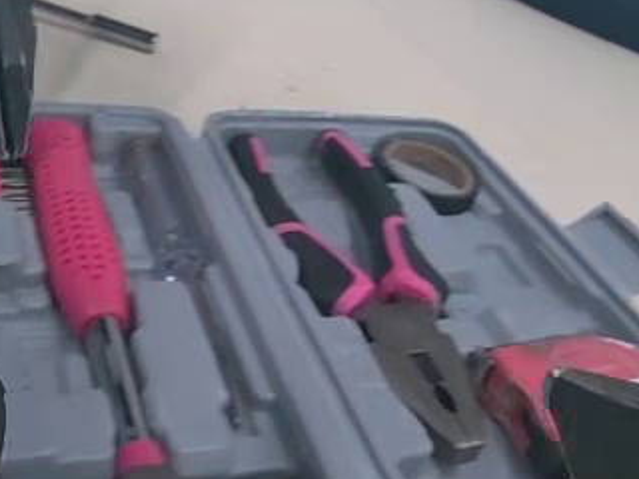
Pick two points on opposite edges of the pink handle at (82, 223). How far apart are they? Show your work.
True size: about 2.2 cm
Endpoints: (41, 233), (111, 217)
Apparent size = sqrt((111 - 41)^2 + (233 - 217)^2) = 72 px
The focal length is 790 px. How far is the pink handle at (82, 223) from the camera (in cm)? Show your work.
Depth = focal length * true size / apparent size = 790 * 2.2 / 72 = 24.1 cm
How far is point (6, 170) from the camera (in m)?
0.255
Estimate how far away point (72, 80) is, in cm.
34.2
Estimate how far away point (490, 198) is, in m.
0.310
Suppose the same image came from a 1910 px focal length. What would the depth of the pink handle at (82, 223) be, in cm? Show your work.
Depth = focal length * true size / apparent size = 1910 * 2.2 / 72 = 58.4 cm
